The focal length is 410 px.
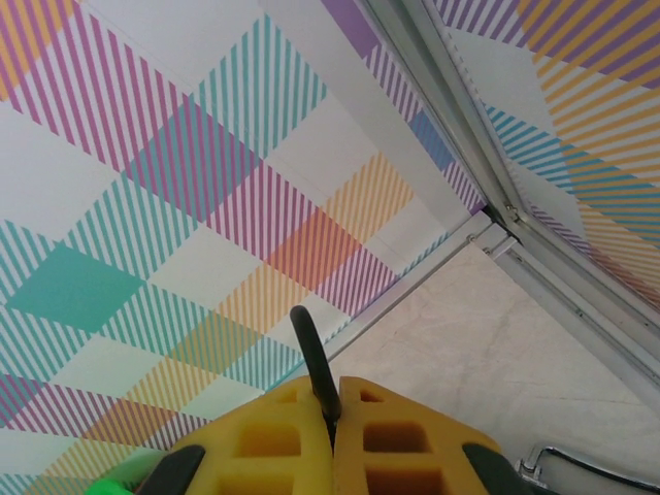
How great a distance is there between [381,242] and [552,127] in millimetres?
242

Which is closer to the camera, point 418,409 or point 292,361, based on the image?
point 418,409

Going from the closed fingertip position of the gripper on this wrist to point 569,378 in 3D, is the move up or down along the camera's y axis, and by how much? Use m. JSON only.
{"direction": "down", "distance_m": 0.086}

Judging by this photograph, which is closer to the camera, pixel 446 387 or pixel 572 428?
pixel 572 428

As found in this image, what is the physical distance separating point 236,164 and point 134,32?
129mm

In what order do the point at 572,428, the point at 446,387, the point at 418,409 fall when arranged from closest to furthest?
the point at 418,409 → the point at 572,428 → the point at 446,387

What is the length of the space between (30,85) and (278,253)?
26.4 cm

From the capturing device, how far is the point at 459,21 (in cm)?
29.6

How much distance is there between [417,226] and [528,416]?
0.795 ft

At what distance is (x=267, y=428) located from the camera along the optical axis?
0.236 feet

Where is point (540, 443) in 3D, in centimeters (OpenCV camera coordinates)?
(19.4, 17.5, 36.1)

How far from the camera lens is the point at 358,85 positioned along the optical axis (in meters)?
0.371

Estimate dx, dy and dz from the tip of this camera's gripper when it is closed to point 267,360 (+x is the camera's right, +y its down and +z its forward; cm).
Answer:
(-8.2, 12.1, 47.4)

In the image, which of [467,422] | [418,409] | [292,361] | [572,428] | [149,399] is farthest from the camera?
[292,361]

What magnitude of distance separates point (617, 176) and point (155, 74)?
346 mm

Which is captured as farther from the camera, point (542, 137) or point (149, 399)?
point (149, 399)

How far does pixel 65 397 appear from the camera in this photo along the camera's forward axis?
47.2cm

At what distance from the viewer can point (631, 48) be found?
188 millimetres

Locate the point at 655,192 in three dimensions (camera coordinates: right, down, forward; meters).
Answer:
(0.215, -0.037, 0.261)

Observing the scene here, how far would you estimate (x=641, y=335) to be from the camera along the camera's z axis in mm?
380

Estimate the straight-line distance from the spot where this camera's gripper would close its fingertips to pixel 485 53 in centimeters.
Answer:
30.2

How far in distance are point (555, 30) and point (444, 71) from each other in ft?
0.461

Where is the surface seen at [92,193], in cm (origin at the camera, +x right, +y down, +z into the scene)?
(-19.7, -4.7, 34.1)

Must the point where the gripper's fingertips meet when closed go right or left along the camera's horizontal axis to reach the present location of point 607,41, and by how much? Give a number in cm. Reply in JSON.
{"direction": "right", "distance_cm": 13.7}

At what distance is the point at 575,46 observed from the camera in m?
0.218

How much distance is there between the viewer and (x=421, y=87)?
1.230ft

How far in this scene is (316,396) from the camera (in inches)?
3.16
